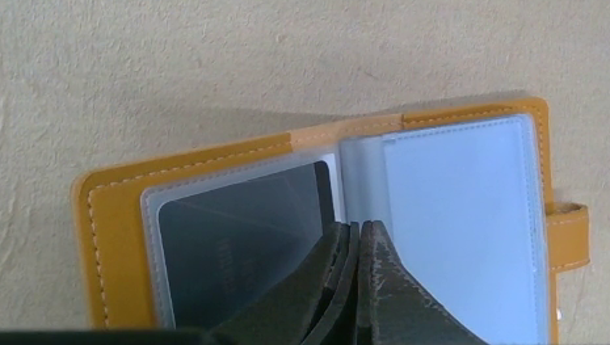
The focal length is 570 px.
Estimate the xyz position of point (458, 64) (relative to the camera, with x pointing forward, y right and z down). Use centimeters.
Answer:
(18.4, 5.2, -3.6)

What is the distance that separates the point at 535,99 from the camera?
193 millimetres

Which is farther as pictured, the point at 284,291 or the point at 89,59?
the point at 89,59

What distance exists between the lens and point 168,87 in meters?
0.156

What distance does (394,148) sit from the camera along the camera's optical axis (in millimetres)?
160

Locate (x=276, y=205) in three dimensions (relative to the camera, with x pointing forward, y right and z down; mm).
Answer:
(147, -7, 8)

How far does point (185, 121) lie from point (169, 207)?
0.098 feet

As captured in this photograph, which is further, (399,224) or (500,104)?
(500,104)

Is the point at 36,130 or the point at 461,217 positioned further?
the point at 461,217

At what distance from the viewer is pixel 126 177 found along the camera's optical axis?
139 mm

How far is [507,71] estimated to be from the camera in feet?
0.627

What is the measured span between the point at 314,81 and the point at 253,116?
21 mm

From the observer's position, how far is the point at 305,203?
150mm

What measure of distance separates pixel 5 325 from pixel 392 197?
0.336 ft

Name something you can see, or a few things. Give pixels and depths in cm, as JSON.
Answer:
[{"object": "open card holder", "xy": [118, 215], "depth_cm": 13.7}]

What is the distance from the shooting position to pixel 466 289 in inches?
6.77

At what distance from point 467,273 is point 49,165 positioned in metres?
0.120

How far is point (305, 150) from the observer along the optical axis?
0.153 m
